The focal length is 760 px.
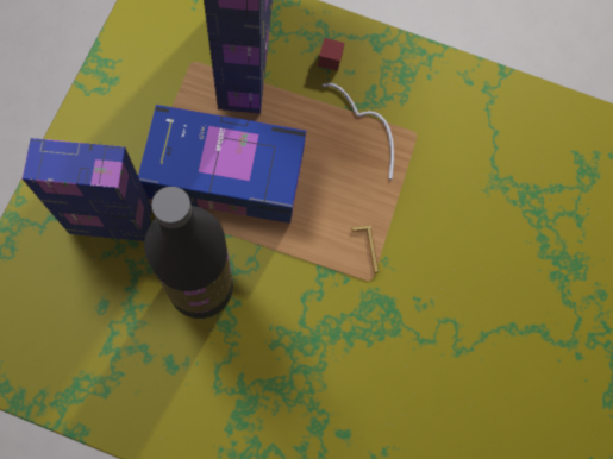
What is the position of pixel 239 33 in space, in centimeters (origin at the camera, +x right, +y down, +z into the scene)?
(-6.9, -20.2, 77.8)

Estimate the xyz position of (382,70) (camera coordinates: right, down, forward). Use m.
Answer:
(0.099, -0.207, 0.985)

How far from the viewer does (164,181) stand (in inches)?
33.75

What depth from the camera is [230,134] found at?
878mm

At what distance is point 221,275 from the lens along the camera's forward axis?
751 mm

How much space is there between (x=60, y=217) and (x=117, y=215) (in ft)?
0.236

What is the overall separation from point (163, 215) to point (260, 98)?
1.158ft

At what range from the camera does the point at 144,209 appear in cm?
86.5

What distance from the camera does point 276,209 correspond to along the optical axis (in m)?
0.874

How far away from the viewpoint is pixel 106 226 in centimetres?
85.1

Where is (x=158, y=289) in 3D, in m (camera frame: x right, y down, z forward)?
(-0.173, 0.070, 0.885)

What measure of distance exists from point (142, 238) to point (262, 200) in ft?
0.500

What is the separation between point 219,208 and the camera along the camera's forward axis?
905 mm

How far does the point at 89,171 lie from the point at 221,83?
0.226 metres

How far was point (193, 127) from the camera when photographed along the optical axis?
878mm

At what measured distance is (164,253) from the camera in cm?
67.3
